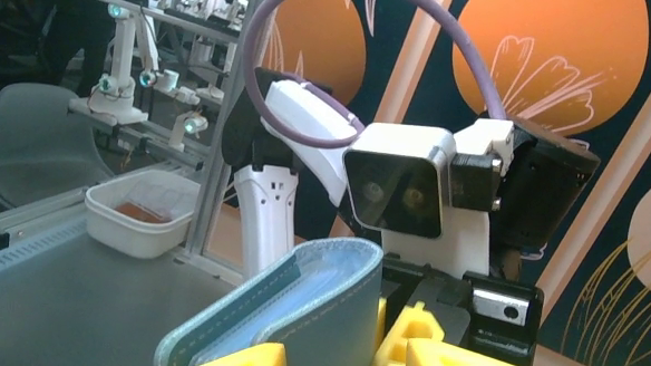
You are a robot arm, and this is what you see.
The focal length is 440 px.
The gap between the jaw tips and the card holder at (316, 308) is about 1.4 centimetres.
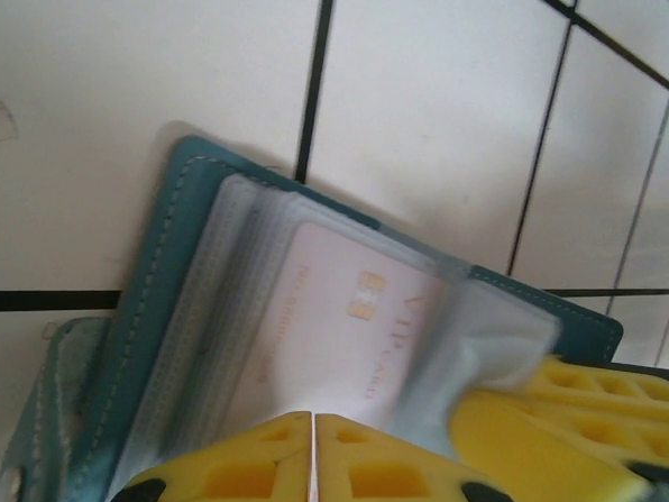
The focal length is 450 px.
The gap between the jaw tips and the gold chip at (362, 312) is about 3.0 centimetres.
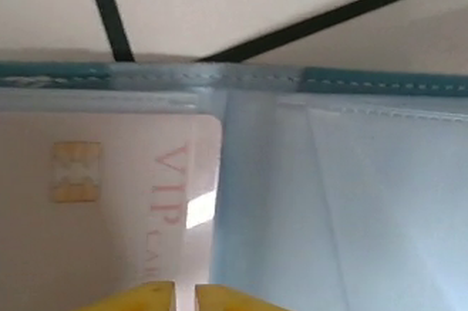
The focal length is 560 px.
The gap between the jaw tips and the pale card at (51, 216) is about 2.9 centimetres.
